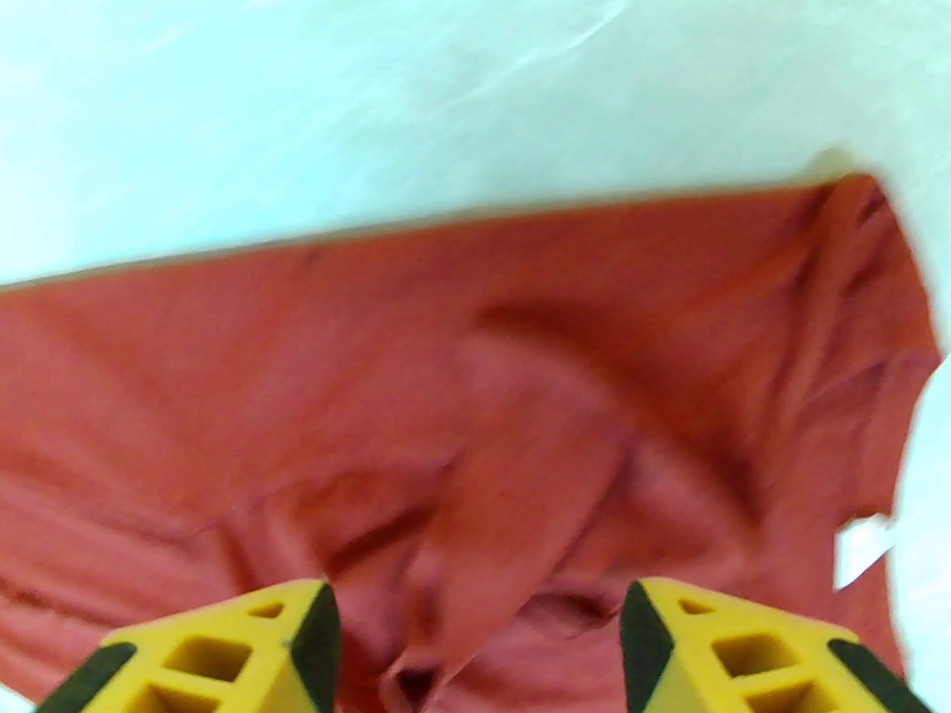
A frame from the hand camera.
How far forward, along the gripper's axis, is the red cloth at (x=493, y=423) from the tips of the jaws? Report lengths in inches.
4.1 inches
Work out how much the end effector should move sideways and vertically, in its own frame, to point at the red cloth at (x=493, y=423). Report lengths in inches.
right: 0.3 inches; down: 2.0 inches
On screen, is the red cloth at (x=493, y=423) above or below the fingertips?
above
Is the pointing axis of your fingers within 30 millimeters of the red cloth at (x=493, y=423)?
no
